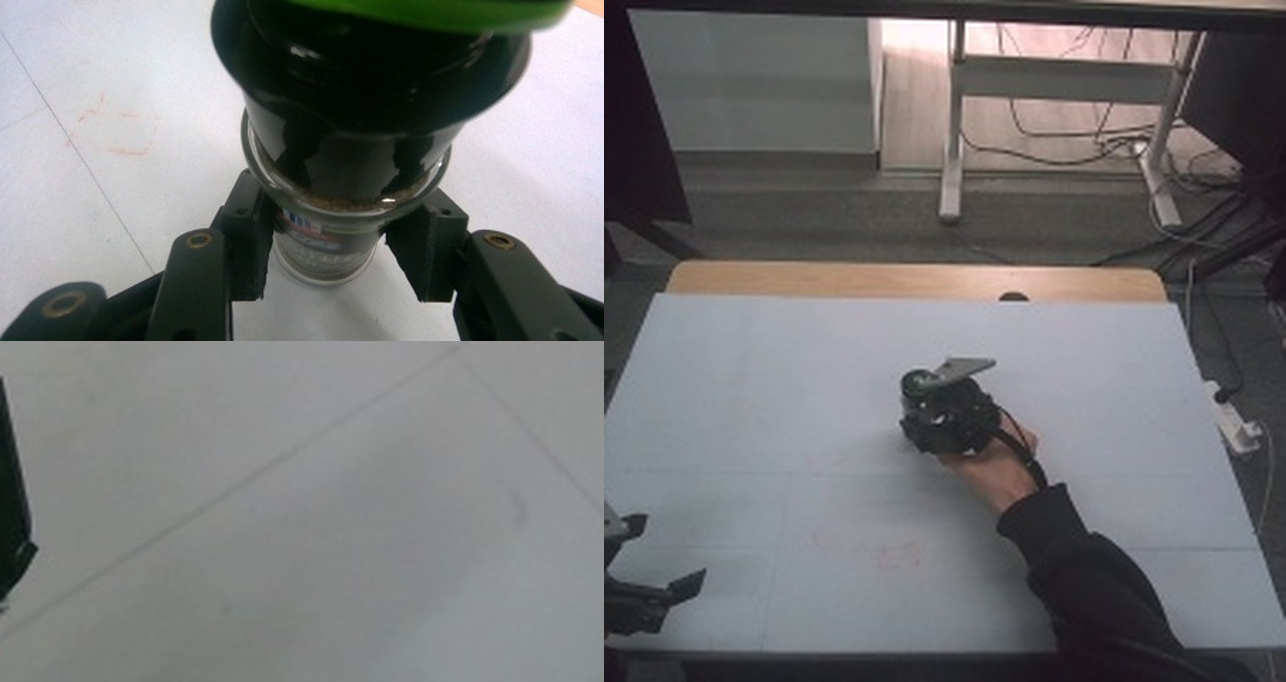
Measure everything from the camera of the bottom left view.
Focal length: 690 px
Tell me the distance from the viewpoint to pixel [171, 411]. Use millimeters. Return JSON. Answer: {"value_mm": 182}
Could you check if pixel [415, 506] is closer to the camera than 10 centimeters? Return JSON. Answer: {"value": false}
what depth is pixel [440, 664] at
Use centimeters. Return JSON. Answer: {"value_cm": 16.5}
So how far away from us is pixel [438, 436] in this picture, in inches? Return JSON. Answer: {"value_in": 7.4}
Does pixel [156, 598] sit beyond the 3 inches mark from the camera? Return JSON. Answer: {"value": true}
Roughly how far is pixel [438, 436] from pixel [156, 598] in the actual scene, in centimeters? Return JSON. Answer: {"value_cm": 8.6}
